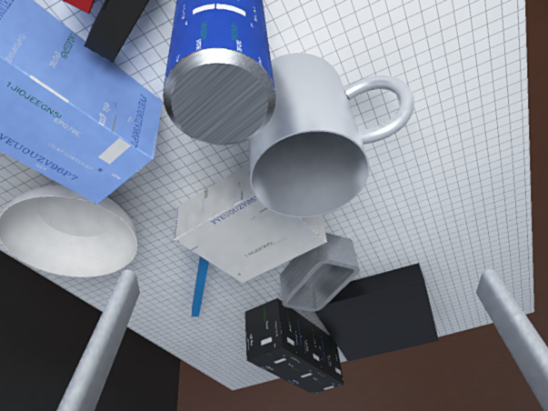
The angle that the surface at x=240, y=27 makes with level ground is 90 deg.
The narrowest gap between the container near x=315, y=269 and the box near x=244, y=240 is 0.03 m.
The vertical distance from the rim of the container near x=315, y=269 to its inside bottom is 0.03 m.
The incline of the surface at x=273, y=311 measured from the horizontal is 90 deg.
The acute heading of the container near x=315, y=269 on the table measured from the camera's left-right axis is 65 deg.
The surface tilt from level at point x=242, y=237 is 0 deg.
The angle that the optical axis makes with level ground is 42 deg.
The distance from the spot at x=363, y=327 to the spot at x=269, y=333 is 0.14 m.
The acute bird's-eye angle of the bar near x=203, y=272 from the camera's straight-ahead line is 16 deg.
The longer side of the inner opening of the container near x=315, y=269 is 0.09 m.
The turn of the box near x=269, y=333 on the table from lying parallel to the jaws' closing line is 56 deg.
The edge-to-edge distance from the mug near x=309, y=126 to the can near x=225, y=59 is 0.04 m.
